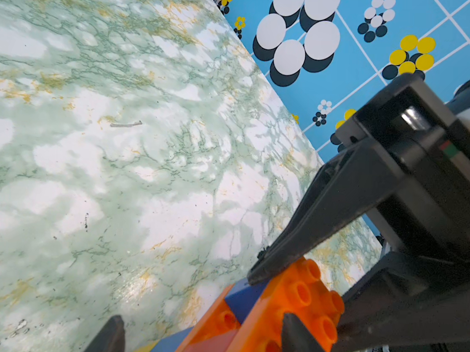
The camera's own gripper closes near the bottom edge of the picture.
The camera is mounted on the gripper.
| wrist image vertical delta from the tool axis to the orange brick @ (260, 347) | 10 mm down. |
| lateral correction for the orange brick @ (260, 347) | Right. |
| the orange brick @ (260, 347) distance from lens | 100 mm. |
